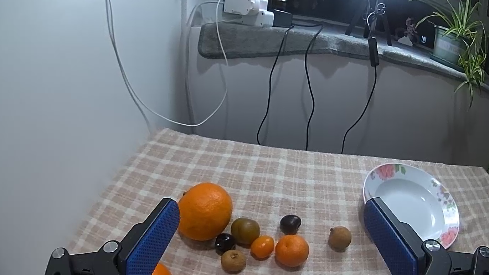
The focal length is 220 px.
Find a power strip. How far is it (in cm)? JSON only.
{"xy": [246, 8], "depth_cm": 43.4}
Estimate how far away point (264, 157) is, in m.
0.375
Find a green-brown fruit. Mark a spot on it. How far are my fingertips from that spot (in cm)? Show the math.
Where the fingertips would meet: at (271, 192), depth ≈ 13.1 cm
Green-brown fruit: at (245, 231), depth ≈ 23.2 cm
Ahead = object depth − fingertip depth = 23.2 − 13.1 = 10.1 cm
Right of the fingertips ≈ -3.0 cm
Down from the fingertips ≈ 7.4 cm
Total distance = √(ahead² + right² + down²) = √(10.1² + (-3.0)² + 7.4²) = 12.9 cm
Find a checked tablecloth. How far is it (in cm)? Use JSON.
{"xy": [312, 177], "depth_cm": 34.7}
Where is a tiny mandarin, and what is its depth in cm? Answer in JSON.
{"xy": [262, 247], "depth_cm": 22.1}
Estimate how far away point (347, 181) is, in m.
0.343
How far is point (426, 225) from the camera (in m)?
0.255
